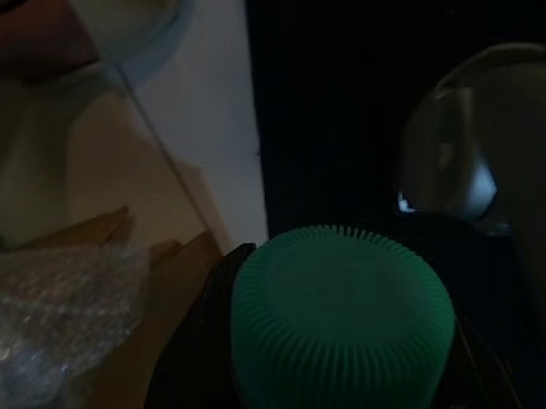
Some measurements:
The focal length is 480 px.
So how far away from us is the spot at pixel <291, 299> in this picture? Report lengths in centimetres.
approximately 6.6 cm
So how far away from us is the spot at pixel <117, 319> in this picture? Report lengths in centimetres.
approximately 38.6 cm
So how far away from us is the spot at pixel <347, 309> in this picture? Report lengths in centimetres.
approximately 6.5 cm
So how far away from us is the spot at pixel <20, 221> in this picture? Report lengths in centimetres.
approximately 72.1 cm
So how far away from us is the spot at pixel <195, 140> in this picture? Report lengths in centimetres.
approximately 64.1 cm
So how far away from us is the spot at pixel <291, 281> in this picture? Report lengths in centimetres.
approximately 6.8 cm
